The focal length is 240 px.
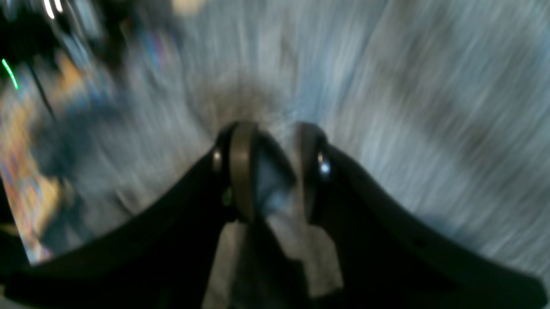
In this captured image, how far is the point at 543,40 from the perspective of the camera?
0.089 metres

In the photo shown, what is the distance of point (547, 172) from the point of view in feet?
0.269

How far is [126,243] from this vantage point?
0.177 ft

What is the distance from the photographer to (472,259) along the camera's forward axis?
4.9cm

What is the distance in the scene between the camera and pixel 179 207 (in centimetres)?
6.8

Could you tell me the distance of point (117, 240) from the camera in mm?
55

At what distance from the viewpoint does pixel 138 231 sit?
5.9 centimetres

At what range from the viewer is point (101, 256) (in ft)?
0.161
